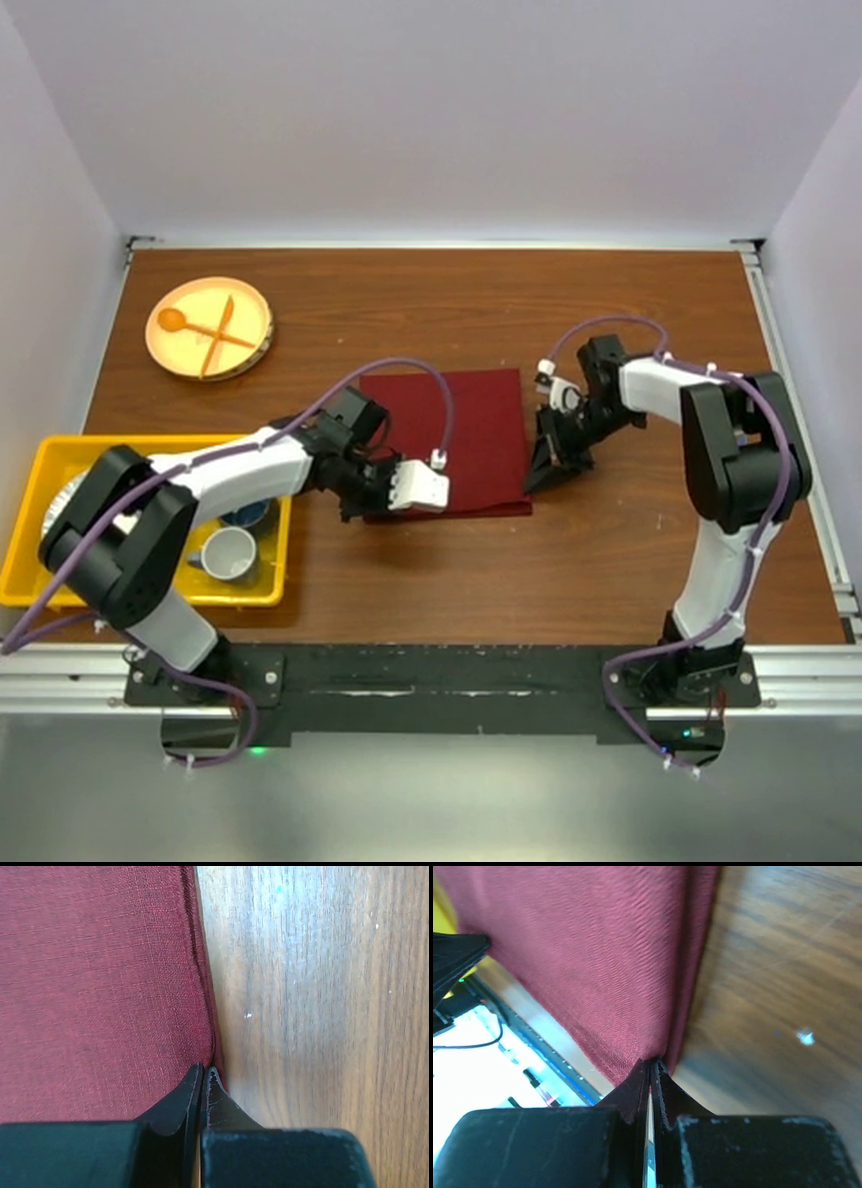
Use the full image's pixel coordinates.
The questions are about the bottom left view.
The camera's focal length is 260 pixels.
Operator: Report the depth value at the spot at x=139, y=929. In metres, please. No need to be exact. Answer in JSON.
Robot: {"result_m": 0.13}
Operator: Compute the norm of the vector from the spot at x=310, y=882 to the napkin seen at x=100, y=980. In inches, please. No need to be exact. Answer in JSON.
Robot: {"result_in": 5}
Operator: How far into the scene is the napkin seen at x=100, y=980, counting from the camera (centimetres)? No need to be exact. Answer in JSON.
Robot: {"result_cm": 14}
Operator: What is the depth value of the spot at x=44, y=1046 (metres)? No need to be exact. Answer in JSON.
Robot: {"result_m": 0.16}
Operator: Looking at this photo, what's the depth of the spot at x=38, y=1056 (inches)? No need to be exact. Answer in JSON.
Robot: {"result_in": 6}
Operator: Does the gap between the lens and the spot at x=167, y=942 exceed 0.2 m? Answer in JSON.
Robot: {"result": false}
